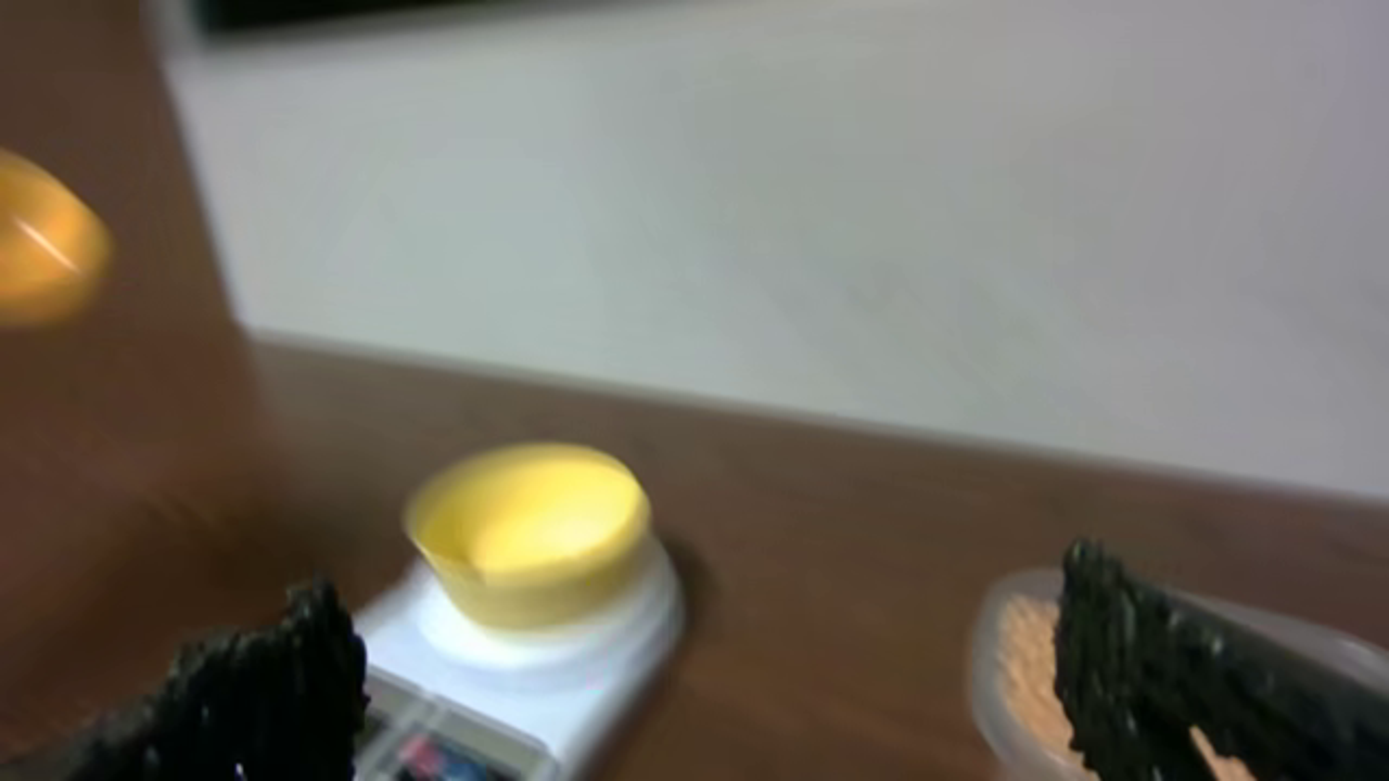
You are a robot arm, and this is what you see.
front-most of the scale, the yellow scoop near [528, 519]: the scale
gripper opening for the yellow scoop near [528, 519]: 11.5 cm
